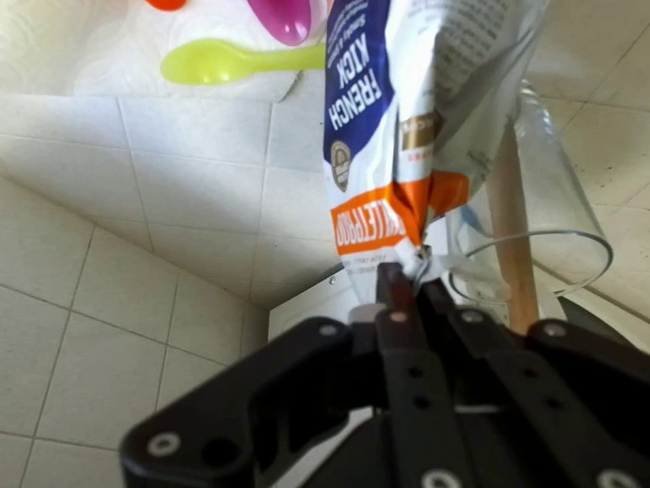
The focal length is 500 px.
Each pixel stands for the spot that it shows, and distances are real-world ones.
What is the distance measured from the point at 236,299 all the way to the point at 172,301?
0.098m

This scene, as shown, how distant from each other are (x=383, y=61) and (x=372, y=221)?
50mm

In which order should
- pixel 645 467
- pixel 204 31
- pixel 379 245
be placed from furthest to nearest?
pixel 204 31, pixel 379 245, pixel 645 467

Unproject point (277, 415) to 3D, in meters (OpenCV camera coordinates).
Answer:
(-0.010, 0.035, 0.102)

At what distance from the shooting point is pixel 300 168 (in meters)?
0.405

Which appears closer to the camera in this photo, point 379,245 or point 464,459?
point 464,459

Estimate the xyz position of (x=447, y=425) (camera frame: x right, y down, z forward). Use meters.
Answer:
(0.020, 0.030, 0.082)

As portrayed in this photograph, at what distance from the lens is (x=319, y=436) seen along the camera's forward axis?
118 millimetres

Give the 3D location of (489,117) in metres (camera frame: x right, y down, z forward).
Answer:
(0.051, -0.039, 0.156)

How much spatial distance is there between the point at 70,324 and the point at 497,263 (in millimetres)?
359

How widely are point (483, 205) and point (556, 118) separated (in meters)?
0.107

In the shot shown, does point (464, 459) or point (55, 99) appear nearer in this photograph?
point (464, 459)

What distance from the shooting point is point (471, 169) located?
0.163 meters

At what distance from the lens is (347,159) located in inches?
6.91

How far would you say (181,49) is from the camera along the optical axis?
0.299 m

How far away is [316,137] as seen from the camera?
14.66 inches

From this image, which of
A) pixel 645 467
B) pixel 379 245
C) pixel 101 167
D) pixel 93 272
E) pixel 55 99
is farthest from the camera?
pixel 93 272

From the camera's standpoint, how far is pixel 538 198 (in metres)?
0.287

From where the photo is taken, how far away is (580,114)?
0.353 meters

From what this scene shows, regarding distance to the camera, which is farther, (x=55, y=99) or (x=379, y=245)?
(x=55, y=99)

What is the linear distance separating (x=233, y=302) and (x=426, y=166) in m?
0.491

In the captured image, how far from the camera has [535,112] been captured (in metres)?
0.319

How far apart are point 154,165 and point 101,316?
16.0 cm
